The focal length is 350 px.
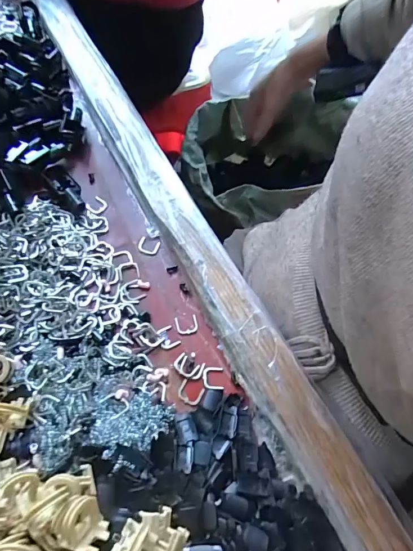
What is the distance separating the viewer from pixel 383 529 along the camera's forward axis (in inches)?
8.99

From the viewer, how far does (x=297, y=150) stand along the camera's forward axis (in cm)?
90.1

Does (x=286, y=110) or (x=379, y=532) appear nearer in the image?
(x=379, y=532)

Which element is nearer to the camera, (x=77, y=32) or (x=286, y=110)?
(x=77, y=32)

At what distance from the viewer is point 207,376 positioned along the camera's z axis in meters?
0.28

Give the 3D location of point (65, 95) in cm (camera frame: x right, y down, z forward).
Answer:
(-16.2, -20.4, 40.8)

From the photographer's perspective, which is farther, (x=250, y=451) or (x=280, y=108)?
(x=280, y=108)

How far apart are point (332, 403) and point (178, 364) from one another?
12.7 cm

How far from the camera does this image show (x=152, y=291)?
31.7 cm

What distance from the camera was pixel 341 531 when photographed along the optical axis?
0.742 feet

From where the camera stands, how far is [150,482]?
0.22 metres

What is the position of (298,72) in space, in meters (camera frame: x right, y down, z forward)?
(0.125, -0.279, 0.522)

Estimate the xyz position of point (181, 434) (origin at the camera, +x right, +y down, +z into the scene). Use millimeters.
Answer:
(-19, 120, 251)

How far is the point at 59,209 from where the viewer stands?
1.121ft

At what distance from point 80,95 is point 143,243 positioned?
0.23m

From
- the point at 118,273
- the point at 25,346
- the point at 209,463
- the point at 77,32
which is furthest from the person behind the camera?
the point at 77,32

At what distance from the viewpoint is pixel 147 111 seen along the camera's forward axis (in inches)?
31.91

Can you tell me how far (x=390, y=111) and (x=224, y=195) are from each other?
43.5cm

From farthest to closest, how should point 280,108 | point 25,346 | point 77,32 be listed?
1. point 280,108
2. point 77,32
3. point 25,346

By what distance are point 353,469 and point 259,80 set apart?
1.52m

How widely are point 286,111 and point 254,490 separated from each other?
527 millimetres

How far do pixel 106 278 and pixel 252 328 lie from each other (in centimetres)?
13.9

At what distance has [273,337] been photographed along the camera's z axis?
293 millimetres
